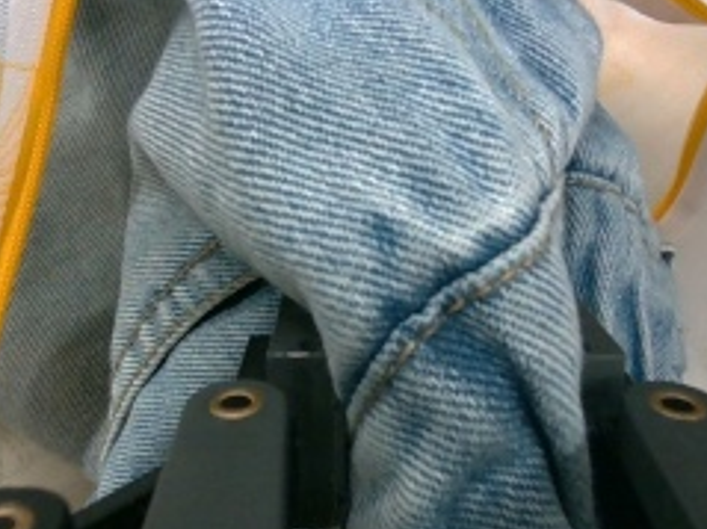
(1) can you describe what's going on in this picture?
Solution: a bunched-up piece of light blue denim with visible seams fills most of the view, with black gripper parts on either side of it at the bottom. behind it on the left is a grey mesh-like material with yellow-orange edging, and there's a pale surface at the right.
(2) closer to camera: the surface at (619, 255) or the surface at (678, 211)?
Solution: surface at (619, 255)
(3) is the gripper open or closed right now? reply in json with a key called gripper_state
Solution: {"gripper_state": "open"}
(4) depth from camera for the denim jeans at (388, 155)
Use cm. Digits only.
Solution: 7.3
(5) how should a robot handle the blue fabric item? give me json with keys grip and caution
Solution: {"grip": "pinch a thick fold of the fabric firmly and lift slowly", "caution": "it's soft and floppy, so watch for loose parts snagging on the yellow-edged material nearby"}
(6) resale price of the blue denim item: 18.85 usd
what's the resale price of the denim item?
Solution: the denim item's resale price is 18.85 usd.
(7) Let me check the distance from the denim jeans at (388, 155) to the surface at (344, 4). Use cm. Digits only.
Solution: 2.3
